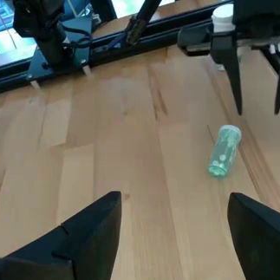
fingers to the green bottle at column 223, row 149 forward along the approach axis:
21.5 centimeters
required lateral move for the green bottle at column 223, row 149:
right
